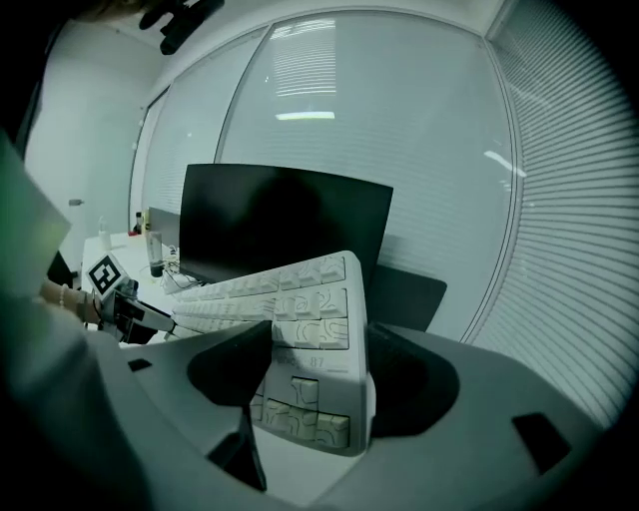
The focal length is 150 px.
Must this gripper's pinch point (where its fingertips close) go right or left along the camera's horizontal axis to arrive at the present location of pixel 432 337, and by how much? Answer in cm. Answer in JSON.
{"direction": "right", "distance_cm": 5.7}

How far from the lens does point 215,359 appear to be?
0.04m

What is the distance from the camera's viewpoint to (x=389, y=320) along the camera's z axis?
47.0 cm

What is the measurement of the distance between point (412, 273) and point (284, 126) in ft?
2.39

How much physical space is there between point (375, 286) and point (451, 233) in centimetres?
32.4

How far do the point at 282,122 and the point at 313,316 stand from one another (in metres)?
0.72

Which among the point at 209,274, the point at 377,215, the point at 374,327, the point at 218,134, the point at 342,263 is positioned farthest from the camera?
the point at 218,134

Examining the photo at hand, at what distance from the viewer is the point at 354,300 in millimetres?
85

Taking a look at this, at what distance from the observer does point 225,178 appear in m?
0.37

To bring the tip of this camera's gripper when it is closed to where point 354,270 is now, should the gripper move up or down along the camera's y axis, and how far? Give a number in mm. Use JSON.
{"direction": "up", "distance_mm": 40}

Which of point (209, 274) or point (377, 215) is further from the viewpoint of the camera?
point (209, 274)

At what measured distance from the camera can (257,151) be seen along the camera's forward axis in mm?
545

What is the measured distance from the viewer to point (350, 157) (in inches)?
18.18

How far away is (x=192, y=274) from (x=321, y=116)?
74.6 centimetres

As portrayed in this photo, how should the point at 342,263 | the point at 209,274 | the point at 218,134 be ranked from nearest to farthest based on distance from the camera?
the point at 342,263
the point at 209,274
the point at 218,134

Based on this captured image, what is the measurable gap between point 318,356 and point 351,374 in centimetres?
2.1

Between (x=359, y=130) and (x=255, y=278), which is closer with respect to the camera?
(x=255, y=278)

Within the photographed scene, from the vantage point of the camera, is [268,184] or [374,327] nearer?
[374,327]

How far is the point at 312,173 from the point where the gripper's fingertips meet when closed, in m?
0.35

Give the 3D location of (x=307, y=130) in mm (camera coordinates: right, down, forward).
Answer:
(-49, -460, 480)

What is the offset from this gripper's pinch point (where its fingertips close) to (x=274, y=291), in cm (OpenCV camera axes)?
(-2.7, -2.3, 0.1)

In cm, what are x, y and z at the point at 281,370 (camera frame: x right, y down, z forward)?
(-2.4, 7.3, 7.7)

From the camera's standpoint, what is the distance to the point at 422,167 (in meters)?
0.41

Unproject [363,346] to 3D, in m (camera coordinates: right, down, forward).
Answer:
(0.024, 0.052, 0.073)

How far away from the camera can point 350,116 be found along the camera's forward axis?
430mm

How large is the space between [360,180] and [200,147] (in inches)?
35.49

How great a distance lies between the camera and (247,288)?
117mm
